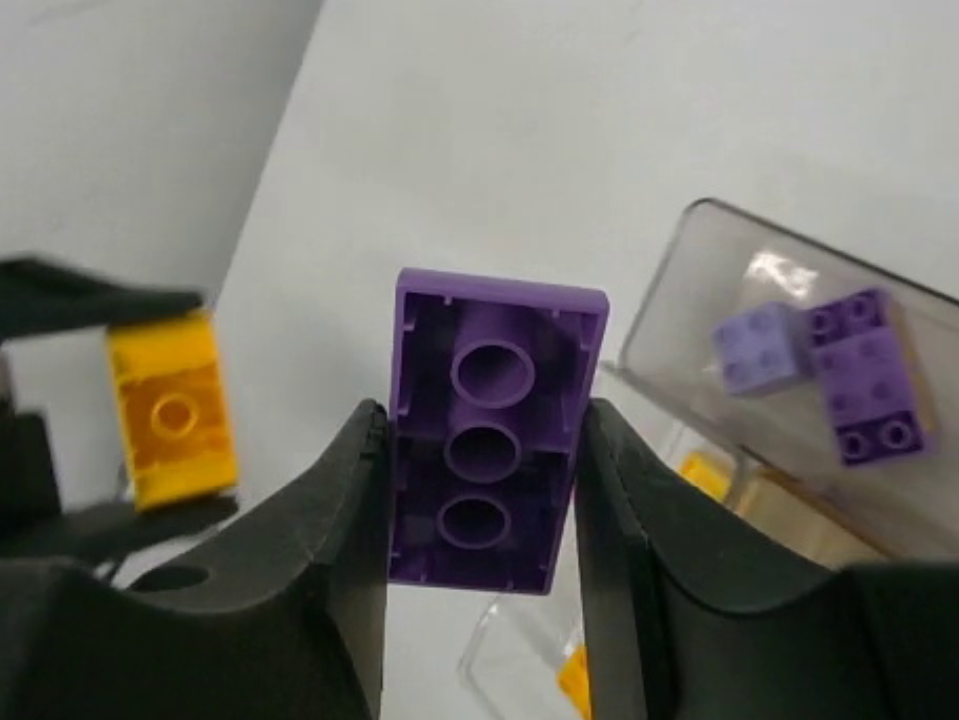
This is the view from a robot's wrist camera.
Input: Straight-line distance, the purple block near <495, 356> to the yellow brick near <162, 363>?
Output: Around 6.1 in.
Input: Along its longest axis, how long is the yellow brick near <162, 363>?
Output: Around 2.2 in.
Input: Which is the more faraway one, the yellow brick near <162, 363> or the purple block near <495, 356>?
Output: The yellow brick.
